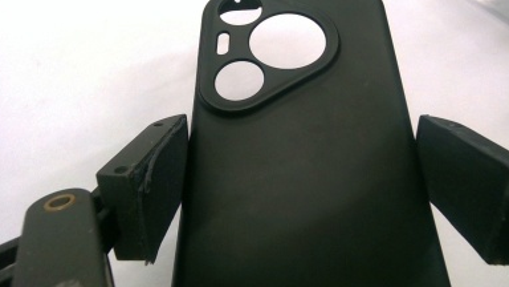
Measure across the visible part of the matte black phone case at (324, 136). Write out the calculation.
Real span ≈ 7.3 cm
Opposite edges: (191, 136), (412, 136)
Span in pixels = 412 - 191 = 221 px
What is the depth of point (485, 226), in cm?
6.8
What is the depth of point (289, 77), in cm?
10.1
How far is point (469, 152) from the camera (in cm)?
7.2
